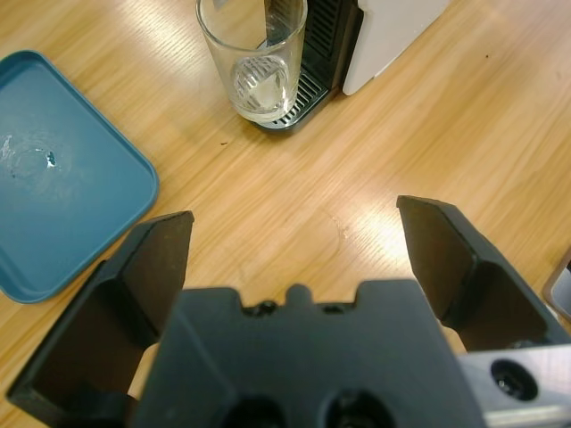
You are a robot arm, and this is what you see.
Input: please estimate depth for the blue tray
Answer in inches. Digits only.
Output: 10.0
